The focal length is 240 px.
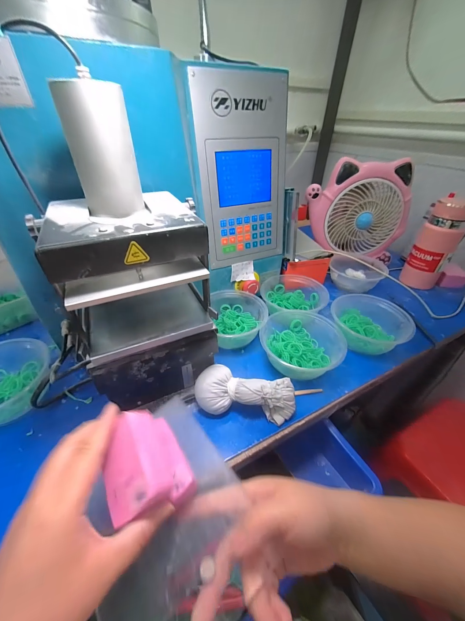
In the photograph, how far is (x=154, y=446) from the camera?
0.201 meters

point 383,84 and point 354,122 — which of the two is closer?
point 383,84

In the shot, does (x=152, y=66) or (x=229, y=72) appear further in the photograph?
(x=229, y=72)

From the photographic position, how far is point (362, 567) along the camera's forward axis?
20.5cm

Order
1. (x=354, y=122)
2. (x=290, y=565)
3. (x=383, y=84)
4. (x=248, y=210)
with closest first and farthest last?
(x=290, y=565), (x=248, y=210), (x=383, y=84), (x=354, y=122)

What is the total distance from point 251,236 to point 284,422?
1.083 feet

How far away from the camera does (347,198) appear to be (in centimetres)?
59.4

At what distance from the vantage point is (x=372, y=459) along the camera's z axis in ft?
3.323

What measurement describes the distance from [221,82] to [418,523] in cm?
56.3

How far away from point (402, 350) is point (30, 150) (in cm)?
61.6

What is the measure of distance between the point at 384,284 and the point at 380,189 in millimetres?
222

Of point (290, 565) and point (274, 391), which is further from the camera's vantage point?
point (274, 391)

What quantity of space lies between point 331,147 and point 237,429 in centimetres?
98.2

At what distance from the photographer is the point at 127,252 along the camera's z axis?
0.706 ft

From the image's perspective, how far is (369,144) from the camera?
767 mm

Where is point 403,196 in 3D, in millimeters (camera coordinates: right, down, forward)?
(403, -268, 574)

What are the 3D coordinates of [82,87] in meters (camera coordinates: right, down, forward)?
(-0.122, -0.182, 0.199)

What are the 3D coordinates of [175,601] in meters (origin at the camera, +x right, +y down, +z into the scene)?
(-0.042, 0.215, 0.181)

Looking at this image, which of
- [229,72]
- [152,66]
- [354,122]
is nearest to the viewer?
[152,66]

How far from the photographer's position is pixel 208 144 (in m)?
0.374

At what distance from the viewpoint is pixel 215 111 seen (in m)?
0.360

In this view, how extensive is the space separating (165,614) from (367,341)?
1.346 feet

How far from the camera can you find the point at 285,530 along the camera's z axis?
0.185 meters
